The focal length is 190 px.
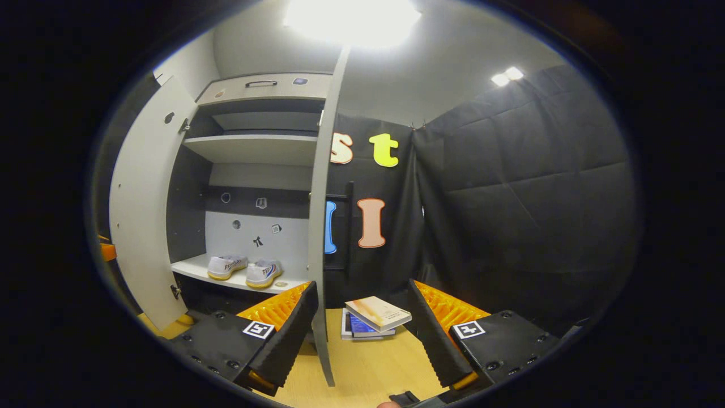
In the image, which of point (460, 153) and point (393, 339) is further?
point (460, 153)

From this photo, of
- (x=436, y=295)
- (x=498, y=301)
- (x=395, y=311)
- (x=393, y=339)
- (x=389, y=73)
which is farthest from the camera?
(x=389, y=73)

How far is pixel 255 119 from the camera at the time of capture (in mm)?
514

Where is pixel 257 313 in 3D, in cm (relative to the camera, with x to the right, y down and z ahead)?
(-6.6, 7.4, 7.9)

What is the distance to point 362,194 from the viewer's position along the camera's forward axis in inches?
42.13

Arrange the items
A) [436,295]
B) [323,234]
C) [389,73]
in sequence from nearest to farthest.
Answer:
[436,295] < [323,234] < [389,73]

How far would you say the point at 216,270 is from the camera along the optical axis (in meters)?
0.33

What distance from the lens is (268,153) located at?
525 mm

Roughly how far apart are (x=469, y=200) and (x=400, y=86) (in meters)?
1.33

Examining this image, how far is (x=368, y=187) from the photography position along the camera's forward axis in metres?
1.08

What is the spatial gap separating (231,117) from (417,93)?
4.777 ft

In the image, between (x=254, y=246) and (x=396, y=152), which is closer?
(x=254, y=246)

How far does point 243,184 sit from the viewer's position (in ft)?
1.99

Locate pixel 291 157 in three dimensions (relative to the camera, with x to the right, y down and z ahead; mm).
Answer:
(-254, -202, 578)

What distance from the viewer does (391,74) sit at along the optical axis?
1.25 meters

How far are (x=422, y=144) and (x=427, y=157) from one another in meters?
0.14

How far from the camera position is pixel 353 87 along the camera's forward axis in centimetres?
116.7

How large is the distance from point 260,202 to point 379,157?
0.79 metres

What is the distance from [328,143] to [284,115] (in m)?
0.51

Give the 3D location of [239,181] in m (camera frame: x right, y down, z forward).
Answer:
(-0.505, -0.124, 0.602)

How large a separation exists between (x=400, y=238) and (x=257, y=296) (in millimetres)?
865

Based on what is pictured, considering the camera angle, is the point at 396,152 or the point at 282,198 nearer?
the point at 282,198

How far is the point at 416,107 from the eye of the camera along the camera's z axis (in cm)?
125.0
